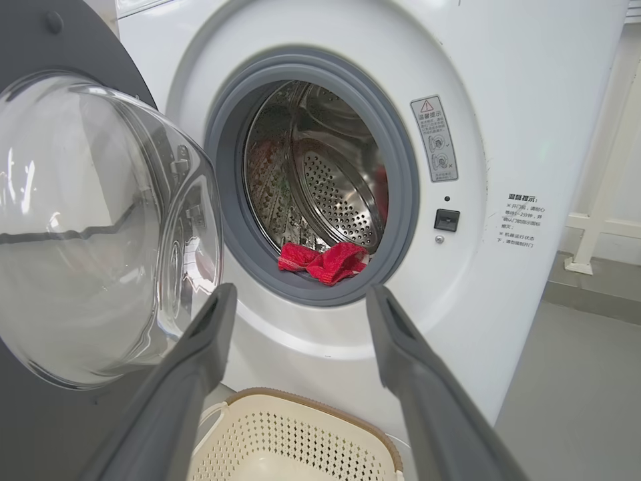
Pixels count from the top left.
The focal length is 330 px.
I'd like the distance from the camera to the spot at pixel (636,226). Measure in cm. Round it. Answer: 90 cm
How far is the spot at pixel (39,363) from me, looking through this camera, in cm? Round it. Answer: 20 cm
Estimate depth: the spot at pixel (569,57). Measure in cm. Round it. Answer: 24 cm
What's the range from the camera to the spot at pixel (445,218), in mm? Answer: 344 mm
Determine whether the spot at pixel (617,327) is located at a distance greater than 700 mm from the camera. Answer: Yes
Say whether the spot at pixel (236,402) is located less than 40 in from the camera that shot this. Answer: Yes
